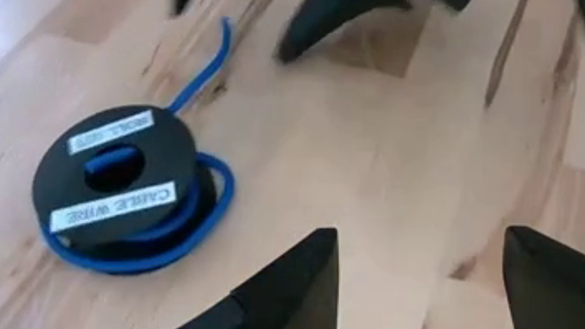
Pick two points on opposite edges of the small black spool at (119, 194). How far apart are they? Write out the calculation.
Physical size: about 6.5 cm
Opposite edges: (44, 234), (195, 155)
Size in pixels = sqrt((195 - 44)^2 + (234 - 155)^2) = 170 px
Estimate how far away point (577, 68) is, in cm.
29.2
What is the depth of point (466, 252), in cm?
23.3
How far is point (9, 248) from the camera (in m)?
0.24
